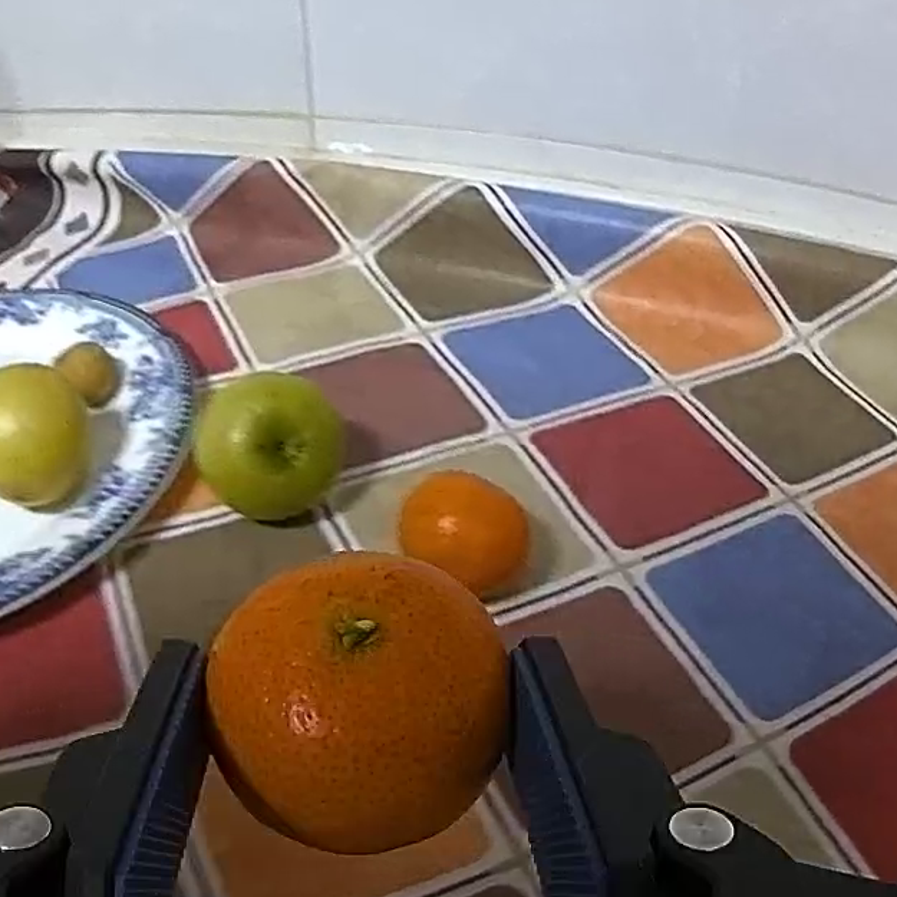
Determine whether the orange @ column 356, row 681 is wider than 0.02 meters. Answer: yes
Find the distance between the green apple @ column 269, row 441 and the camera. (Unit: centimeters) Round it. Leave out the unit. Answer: 28
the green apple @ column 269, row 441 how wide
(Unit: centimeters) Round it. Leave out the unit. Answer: 5
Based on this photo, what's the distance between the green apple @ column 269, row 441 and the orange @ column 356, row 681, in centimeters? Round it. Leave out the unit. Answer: 18
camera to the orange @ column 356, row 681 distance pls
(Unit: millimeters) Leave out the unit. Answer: 103
